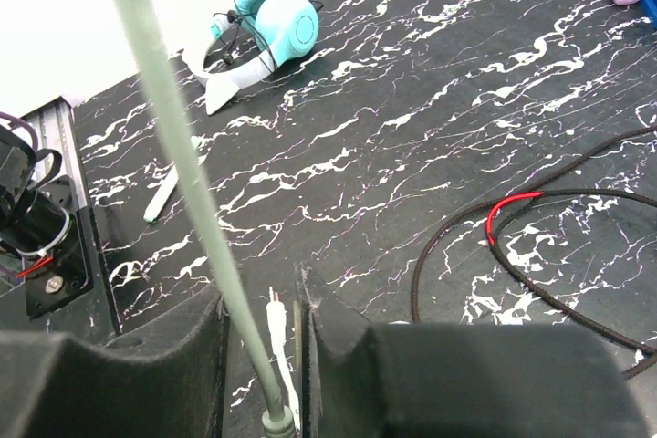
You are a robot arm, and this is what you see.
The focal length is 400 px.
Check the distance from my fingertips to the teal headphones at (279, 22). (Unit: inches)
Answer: ~16.9 inches
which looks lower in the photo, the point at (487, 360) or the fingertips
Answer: the point at (487, 360)
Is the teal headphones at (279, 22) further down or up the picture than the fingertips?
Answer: up
